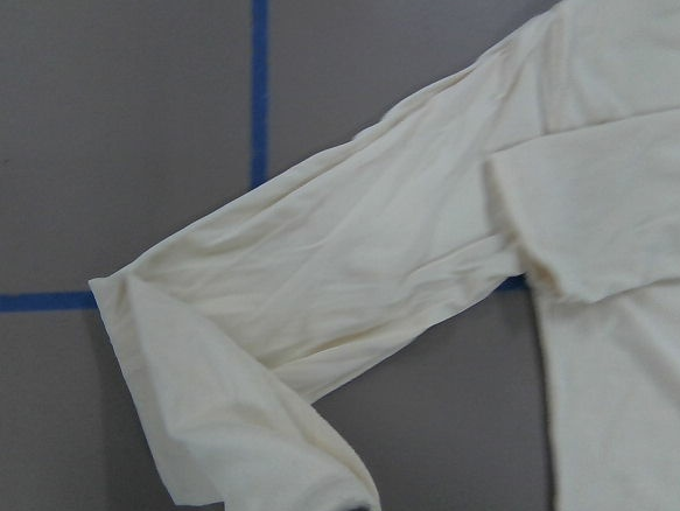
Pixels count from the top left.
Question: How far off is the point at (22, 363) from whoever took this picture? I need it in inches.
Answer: Roughly 12.7 inches.

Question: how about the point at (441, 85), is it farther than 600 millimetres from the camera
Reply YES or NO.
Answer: NO.

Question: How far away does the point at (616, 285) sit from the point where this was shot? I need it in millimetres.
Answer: Roughly 354 millimetres.

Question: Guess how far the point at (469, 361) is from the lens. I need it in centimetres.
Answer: Roughly 35.6 centimetres.

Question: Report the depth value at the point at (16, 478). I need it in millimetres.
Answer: Roughly 317 millimetres.

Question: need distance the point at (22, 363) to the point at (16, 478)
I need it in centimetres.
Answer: Roughly 6.7 centimetres.

